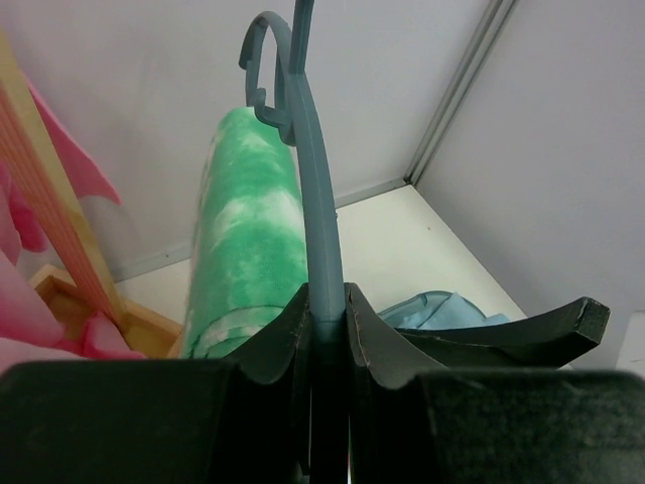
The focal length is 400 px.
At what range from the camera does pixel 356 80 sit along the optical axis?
0.61 m

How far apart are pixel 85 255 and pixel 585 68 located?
713 mm

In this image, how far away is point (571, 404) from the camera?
0.03m

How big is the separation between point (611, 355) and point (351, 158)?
57.9cm

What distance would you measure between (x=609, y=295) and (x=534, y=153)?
0.880ft

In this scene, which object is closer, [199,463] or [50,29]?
[199,463]

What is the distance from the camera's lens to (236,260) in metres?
0.19

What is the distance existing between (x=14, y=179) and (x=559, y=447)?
1.375ft

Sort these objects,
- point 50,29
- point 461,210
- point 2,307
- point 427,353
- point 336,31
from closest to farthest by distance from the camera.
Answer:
point 427,353 → point 2,307 → point 50,29 → point 336,31 → point 461,210

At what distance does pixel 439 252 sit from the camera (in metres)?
0.80

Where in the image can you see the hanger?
[317, 182]

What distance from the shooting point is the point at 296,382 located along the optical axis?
0.07 meters

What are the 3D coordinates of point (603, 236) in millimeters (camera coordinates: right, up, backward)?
(444, 10, -627)

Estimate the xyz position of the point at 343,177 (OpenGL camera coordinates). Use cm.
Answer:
(3.2, 13.1, -80.3)

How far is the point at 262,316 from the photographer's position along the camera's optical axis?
0.541ft

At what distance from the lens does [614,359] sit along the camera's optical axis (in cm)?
67.1

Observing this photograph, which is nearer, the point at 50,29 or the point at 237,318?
the point at 237,318

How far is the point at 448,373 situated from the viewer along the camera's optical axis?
0.03 m
